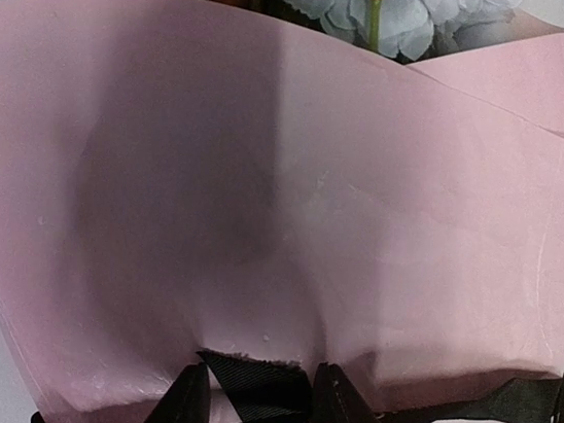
Operator: Can you see the flowers? Answer yes or no.
Robot: Yes.
Operator: the paper near <254, 197> further than 12 cm from cam
Answer yes or no.
Robot: No.
Operator: Range to pixel <363, 218>? Use centimeters.
Robot: 9.1 cm.
Operator: How far off is pixel <173, 415> from whoever took this picture? Use centimeters.
Robot: 6.6 cm.
